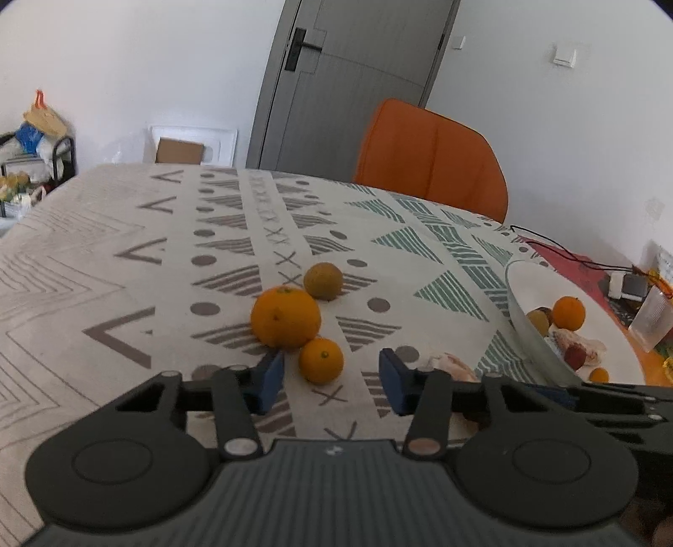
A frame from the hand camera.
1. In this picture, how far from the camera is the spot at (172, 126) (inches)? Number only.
49.8
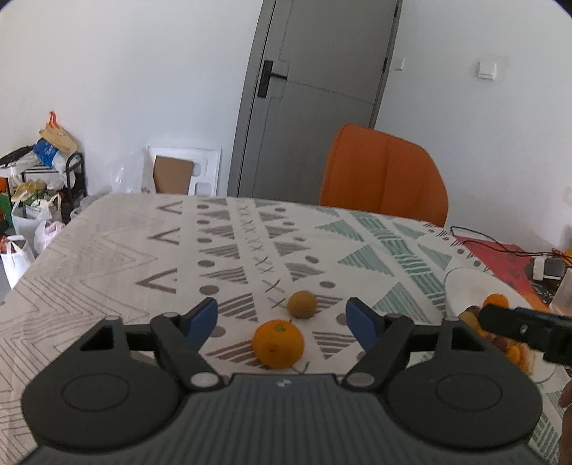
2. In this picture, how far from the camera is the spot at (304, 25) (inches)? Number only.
47.1
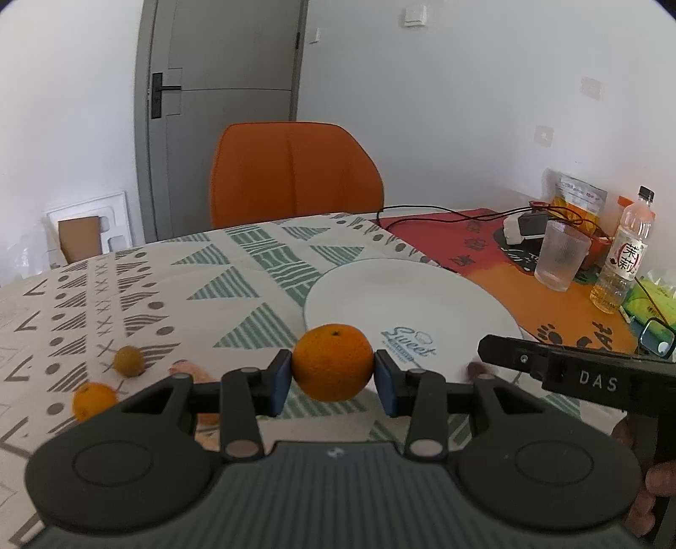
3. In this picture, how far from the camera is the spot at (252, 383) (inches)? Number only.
3.9
